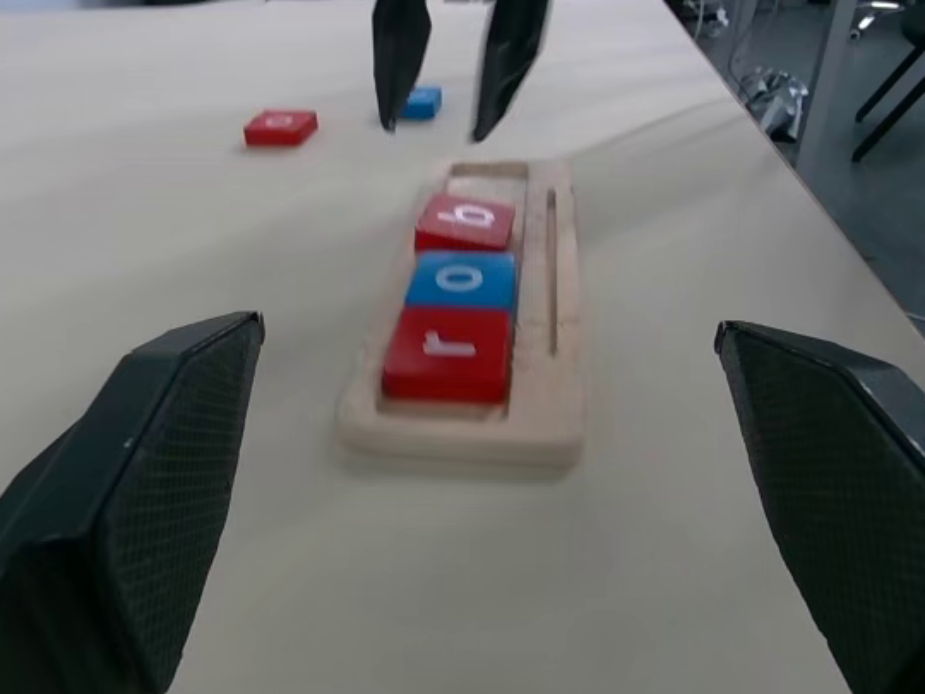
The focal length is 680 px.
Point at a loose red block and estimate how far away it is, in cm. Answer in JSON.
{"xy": [281, 125], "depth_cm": 32.7}
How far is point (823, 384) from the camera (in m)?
0.07
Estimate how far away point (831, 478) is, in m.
0.07
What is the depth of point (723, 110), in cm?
35.8
